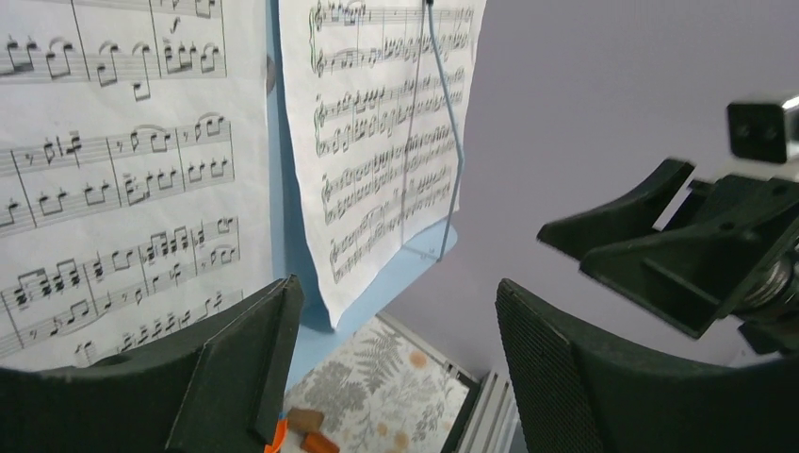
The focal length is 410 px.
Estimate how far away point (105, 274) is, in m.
0.145
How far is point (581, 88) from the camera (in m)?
0.593
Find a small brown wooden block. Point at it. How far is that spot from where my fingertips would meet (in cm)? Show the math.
Where the fingertips would meet: at (395, 282), depth ≈ 14.9 cm
Small brown wooden block: at (306, 419), depth ≈ 64.2 cm
Ahead = object depth - fingertip depth = 64.2 - 14.9 = 49.3 cm
Right of the fingertips ≈ -14.9 cm
Down from the fingertips ≈ 28.2 cm
Distance = √(ahead² + right² + down²) = √(49.3² + (-14.9)² + 28.2²) = 58.7 cm
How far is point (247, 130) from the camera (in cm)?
17.4
